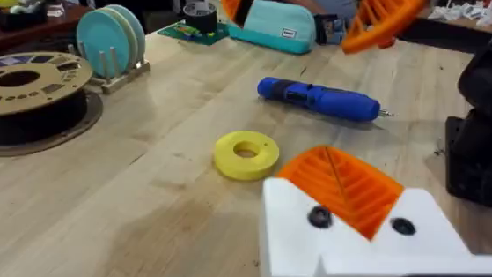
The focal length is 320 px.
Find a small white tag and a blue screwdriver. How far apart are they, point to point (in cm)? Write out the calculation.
Small white tag: at (289, 33), depth ≈ 74.7 cm
Blue screwdriver: at (348, 105), depth ≈ 50.9 cm
Difference in the image plane ≈ 20.2 cm
Depth difference = 74.7 − 50.9 = 23.8 cm
Straight-line distance = √(difference in the image plane² + depth difference²) = √(20.2² + 23.8²) = 31.2 cm
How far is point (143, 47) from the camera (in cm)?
60.2
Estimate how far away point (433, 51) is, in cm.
82.3
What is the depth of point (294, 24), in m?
0.743
